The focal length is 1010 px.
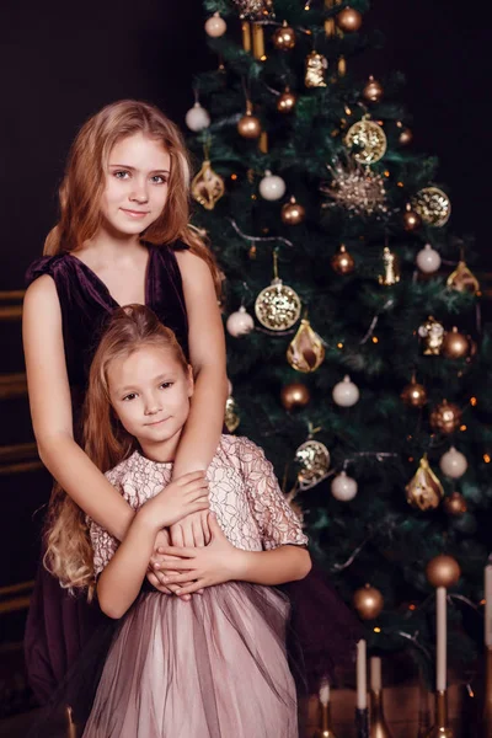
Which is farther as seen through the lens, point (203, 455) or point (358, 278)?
point (358, 278)

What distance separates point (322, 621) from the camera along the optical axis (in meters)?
1.90

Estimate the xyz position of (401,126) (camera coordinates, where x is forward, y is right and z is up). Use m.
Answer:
(2.89, 0.44, 0.69)

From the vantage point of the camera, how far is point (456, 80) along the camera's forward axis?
3.68 meters

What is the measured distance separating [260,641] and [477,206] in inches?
94.5

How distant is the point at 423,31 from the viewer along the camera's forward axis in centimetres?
364

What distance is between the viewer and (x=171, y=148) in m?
1.89

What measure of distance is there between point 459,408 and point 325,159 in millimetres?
824

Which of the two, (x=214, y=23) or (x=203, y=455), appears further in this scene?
(x=214, y=23)

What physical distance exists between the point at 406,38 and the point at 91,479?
248cm

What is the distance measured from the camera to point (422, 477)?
282cm

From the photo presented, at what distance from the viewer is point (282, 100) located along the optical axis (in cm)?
272

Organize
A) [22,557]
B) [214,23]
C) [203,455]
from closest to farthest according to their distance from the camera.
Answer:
1. [203,455]
2. [214,23]
3. [22,557]

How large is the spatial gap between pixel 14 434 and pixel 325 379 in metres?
1.08

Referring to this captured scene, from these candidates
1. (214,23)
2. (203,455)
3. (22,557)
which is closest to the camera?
(203,455)

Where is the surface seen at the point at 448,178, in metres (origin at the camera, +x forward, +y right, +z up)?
(3.71, 0.74, 0.70)

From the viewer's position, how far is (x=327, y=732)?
275 centimetres

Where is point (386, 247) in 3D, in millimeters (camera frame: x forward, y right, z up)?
(2797, 388, 334)

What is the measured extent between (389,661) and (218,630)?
1.69 metres

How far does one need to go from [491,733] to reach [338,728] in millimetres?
487

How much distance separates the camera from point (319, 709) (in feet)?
9.18

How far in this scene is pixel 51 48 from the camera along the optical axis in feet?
10.4
